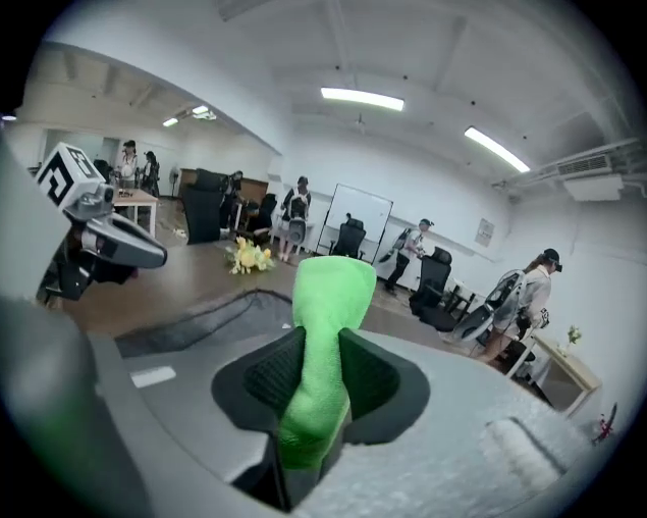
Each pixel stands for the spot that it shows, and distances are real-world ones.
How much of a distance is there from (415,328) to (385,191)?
2.982 metres

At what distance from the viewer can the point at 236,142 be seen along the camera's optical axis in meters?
3.423

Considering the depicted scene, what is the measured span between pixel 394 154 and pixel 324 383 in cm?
368.4

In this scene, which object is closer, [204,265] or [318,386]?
[318,386]

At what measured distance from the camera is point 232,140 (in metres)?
3.430

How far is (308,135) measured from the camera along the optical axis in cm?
293.6

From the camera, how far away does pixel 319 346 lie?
9.0 centimetres

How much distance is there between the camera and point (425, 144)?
224.9 centimetres

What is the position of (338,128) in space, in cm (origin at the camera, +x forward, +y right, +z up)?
(276.1, 33.5, 286.1)

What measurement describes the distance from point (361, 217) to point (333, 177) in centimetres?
108.3

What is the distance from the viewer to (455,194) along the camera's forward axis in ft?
7.985

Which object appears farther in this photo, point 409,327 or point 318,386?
point 409,327

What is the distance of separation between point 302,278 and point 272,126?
11.619 ft

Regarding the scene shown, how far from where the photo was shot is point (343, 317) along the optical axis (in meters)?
0.103

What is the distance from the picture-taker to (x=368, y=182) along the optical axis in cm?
290.3

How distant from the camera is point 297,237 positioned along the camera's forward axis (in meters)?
2.428

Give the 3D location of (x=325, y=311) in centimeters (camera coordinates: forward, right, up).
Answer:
(10.1, 0.1, -3.5)

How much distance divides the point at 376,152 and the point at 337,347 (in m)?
3.634

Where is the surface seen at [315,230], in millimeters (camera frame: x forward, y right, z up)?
(3434, -185, 635)

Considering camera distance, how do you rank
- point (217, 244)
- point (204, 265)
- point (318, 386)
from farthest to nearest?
point (217, 244), point (204, 265), point (318, 386)

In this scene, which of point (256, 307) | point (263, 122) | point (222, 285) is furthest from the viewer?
point (263, 122)

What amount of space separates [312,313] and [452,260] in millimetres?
3843

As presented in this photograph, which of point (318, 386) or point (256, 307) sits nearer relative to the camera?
point (318, 386)
